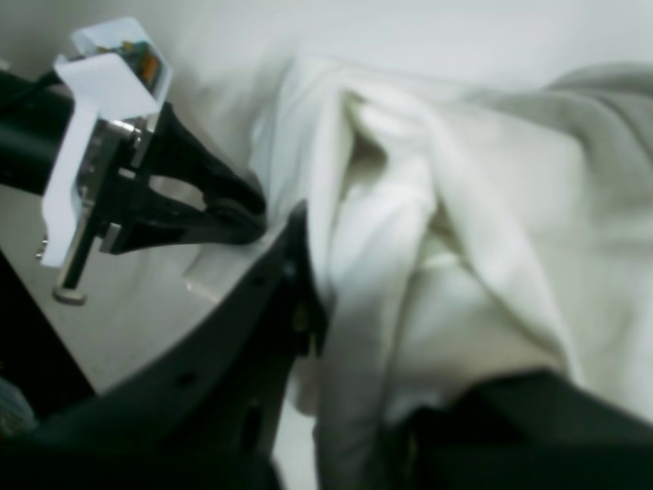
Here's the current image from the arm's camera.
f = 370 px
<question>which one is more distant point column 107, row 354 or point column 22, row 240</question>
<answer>Point column 22, row 240.</answer>
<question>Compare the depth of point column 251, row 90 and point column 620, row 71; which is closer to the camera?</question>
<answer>Point column 620, row 71.</answer>
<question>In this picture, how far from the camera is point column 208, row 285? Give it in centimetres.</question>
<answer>28.4 centimeters.</answer>
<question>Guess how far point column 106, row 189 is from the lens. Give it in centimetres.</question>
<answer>19.1 centimeters.</answer>
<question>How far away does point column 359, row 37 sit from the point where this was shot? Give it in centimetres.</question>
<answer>30.2 centimeters.</answer>
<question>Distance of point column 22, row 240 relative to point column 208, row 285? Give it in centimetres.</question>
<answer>22.7 centimeters.</answer>
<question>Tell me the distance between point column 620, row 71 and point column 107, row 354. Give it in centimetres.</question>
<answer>41.5 centimeters.</answer>
